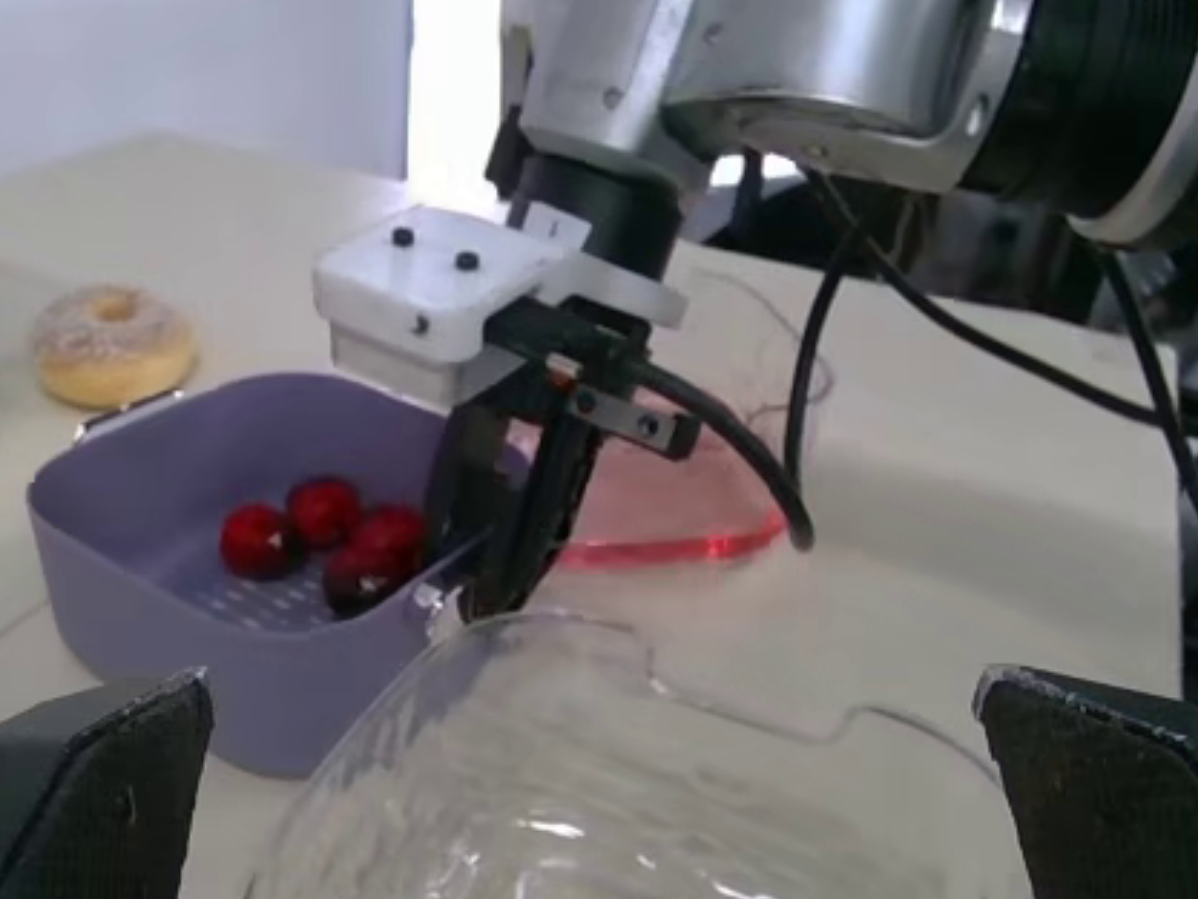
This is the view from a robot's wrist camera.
**How wide does the hand have to open to take the red cherry at (259, 547)?**
2.8 centimeters

**depth from camera for the red cherry at (259, 547)**
42.5 centimeters

